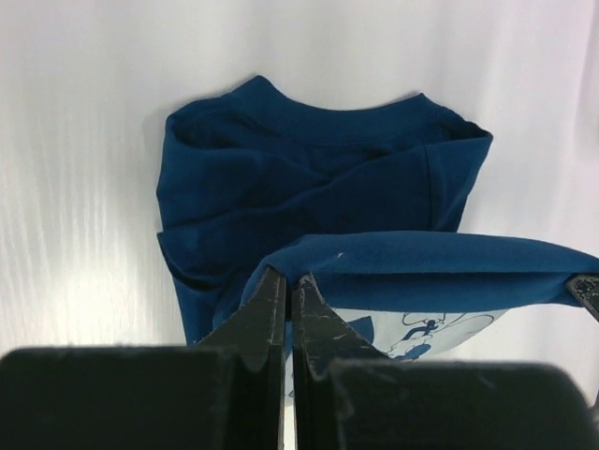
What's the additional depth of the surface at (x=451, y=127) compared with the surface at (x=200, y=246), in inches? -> 3.3 inches
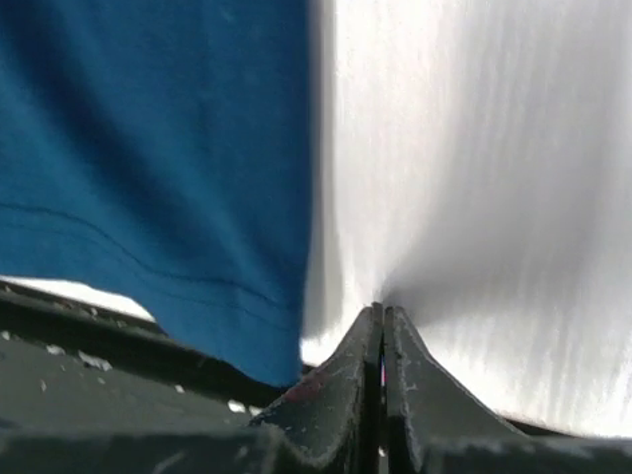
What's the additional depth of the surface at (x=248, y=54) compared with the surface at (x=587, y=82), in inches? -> 1.0 inches
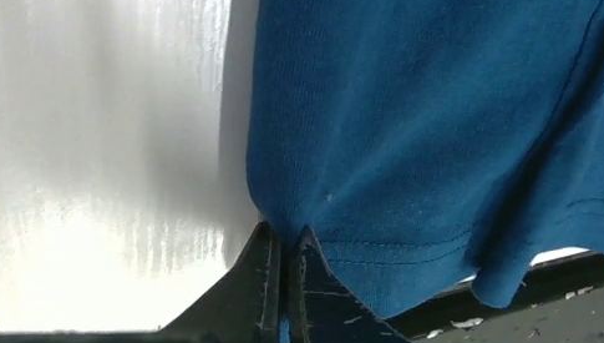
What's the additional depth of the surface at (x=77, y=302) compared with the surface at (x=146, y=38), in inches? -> 1.3 inches
